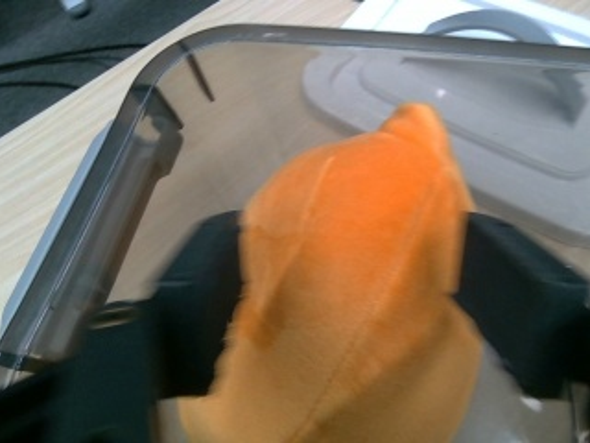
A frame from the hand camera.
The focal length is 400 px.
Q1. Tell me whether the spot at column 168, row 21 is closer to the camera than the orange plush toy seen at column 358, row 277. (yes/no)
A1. No

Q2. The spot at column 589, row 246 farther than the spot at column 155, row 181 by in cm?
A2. The depth of the spot at column 589, row 246 exceeds that of the spot at column 155, row 181 by 7.0 centimeters.

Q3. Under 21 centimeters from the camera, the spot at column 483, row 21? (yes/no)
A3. No

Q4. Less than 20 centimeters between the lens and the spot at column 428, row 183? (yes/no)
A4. Yes

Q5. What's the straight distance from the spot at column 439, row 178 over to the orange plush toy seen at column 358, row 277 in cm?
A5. The orange plush toy seen at column 358, row 277 lies at a distance from the spot at column 439, row 178 of about 4.0 centimeters.

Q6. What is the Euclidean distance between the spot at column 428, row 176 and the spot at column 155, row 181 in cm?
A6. From the spot at column 428, row 176 to the spot at column 155, row 181 it is 10.1 centimeters.

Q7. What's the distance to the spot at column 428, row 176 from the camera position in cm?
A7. From where the picture was taken, the spot at column 428, row 176 is about 11.2 centimeters away.

